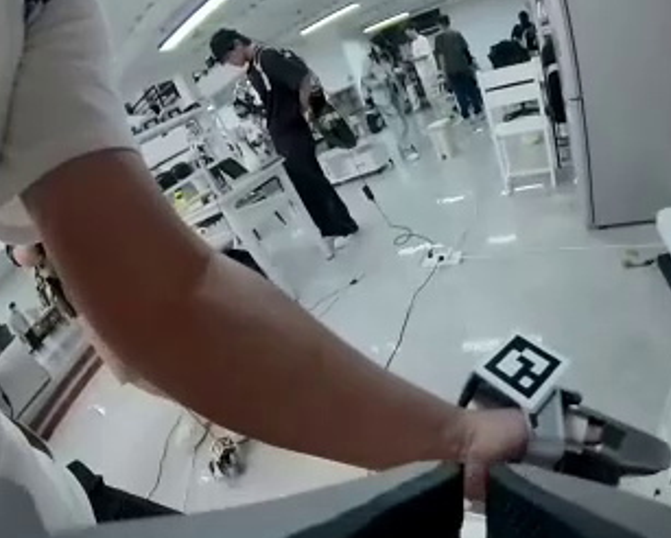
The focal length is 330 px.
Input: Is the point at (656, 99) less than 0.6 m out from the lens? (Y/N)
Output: N.
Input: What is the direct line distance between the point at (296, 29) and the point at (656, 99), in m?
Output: Roughly 6.096 m.
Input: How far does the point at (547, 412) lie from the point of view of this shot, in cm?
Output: Roughly 20.2 cm.
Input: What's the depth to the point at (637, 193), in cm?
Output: Roughly 110.5 cm.
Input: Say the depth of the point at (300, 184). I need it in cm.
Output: Roughly 242.3 cm.
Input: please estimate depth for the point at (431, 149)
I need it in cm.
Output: Roughly 399.8 cm.
